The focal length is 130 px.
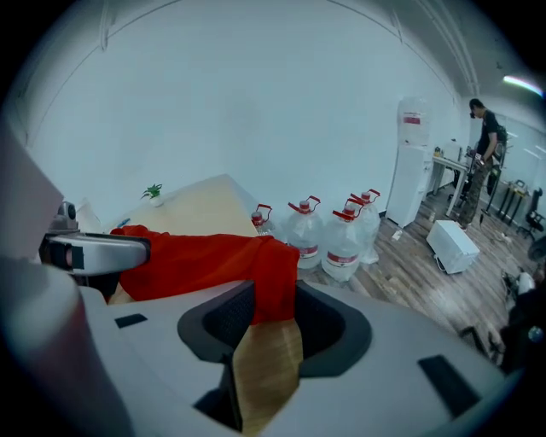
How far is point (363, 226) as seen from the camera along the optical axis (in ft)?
2.286

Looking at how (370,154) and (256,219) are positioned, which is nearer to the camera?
(256,219)

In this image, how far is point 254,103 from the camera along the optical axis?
56.4 cm

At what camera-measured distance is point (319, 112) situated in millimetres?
649

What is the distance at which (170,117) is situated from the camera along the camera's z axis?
481mm

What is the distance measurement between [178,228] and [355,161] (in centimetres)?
114.9

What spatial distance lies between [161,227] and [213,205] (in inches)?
6.08

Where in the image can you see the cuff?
(275, 282)

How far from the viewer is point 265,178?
782 millimetres

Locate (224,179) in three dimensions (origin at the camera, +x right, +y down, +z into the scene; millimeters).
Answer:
(-237, -187, 587)

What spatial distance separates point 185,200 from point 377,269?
4.300 ft

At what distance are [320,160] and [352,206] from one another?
381 millimetres

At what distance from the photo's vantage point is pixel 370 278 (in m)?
0.783

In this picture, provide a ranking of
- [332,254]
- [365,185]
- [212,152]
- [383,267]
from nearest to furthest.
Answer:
[212,152]
[332,254]
[383,267]
[365,185]

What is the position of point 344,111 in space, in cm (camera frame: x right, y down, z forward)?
(47.8, -73.1, 66.7)

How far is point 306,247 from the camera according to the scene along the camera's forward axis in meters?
0.783

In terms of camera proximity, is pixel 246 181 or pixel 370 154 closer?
pixel 246 181

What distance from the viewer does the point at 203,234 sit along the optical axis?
0.731 ft
